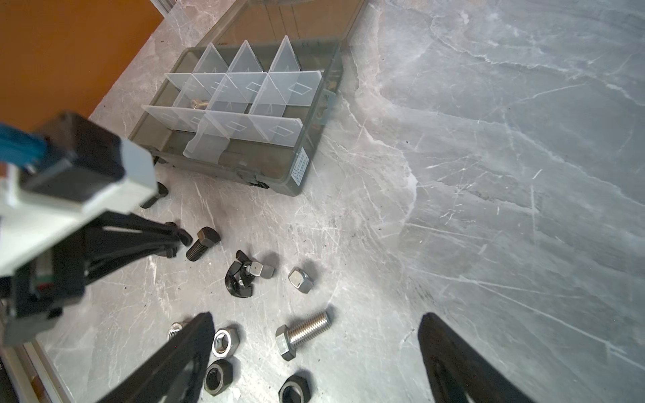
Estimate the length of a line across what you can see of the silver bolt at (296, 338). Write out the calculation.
Real size ≈ 4.8 cm
Edge pixels: (277, 346), (329, 327)
Size in the image = √((329 − 277)² + (346 − 327)²) = 55 px
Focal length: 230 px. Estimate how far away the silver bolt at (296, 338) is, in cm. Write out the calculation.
Distance = focal length × real size ÷ size in the image = 230 × 4.8 ÷ 55 = 20.1 cm
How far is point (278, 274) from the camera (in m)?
0.247
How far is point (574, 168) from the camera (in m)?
0.198
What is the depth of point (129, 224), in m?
0.186
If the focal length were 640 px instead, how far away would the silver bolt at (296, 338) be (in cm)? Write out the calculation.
Distance = focal length × real size ÷ size in the image = 640 × 4.8 ÷ 55 = 55.9 cm
